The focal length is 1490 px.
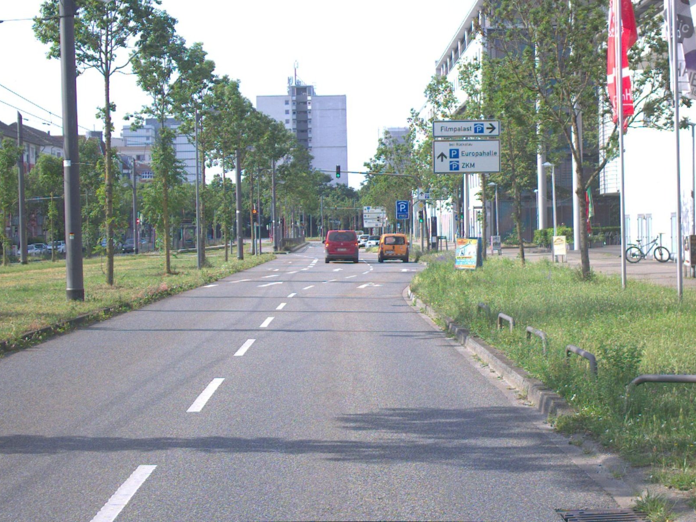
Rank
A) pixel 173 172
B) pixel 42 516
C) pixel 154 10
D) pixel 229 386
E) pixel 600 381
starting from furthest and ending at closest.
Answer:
1. pixel 173 172
2. pixel 154 10
3. pixel 229 386
4. pixel 600 381
5. pixel 42 516

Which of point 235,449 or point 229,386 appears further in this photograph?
point 229,386

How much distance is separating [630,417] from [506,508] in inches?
122

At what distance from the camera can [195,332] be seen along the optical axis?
77.5 ft

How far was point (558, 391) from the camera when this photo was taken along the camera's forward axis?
1348 cm

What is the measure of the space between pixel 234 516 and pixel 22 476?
1.88 m

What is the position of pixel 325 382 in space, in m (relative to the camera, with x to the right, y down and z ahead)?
(-0.24, 1.28, 15.85)

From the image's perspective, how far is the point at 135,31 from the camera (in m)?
37.2

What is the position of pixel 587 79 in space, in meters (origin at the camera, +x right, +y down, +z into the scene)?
(6.17, -4.65, 38.36)

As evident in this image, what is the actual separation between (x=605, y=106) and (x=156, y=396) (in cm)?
2253

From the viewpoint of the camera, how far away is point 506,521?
819 cm

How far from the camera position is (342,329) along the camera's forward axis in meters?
24.8

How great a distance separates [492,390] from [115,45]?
24883 mm

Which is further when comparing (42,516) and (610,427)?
(610,427)

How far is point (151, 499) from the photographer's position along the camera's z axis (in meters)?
8.79

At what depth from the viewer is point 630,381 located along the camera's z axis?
43.7ft

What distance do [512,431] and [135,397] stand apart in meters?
4.06

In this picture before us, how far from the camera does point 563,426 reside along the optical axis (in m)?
11.9

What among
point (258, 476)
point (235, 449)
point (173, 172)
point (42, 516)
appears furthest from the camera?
point (173, 172)

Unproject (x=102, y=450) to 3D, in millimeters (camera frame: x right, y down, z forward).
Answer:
(-1757, 1347, 10668)

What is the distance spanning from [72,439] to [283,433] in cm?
161

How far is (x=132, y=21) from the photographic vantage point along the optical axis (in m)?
35.9

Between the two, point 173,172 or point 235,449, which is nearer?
point 235,449
